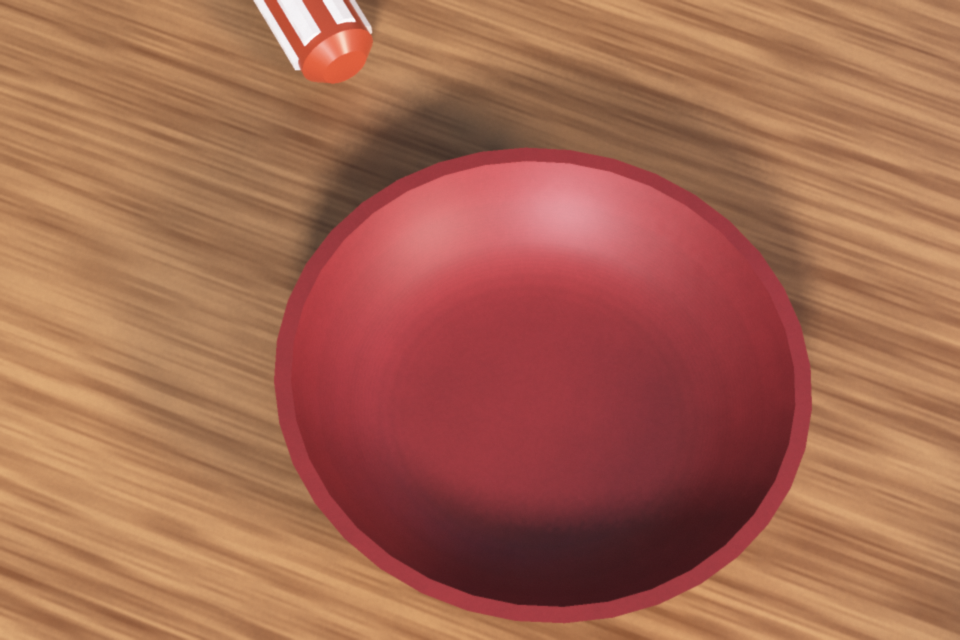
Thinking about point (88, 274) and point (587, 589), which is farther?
point (88, 274)

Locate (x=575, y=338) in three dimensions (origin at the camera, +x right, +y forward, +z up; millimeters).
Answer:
(18, 514, -3)

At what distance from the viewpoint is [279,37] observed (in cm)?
53.8

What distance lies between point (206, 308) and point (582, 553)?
86 millimetres

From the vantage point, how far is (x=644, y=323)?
51.6 centimetres

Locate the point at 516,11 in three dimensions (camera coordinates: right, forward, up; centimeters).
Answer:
(0.7, 55.5, 6.2)

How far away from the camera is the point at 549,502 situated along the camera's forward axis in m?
0.497

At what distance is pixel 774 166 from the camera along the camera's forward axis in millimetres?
540

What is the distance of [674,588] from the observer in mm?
473

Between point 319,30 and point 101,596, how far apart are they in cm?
11.8

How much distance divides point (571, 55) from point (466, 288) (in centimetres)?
6.1

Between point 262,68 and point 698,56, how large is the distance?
0.086 metres

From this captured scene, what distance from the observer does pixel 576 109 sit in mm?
544

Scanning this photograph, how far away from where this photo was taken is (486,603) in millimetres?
470

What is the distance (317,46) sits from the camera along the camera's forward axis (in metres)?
0.531

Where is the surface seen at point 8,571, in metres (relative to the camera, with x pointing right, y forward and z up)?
(-0.083, 0.489, -0.044)

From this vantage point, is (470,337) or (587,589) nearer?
(587,589)

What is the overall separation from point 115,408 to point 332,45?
0.082m

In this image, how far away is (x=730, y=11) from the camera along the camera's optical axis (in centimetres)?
55.8
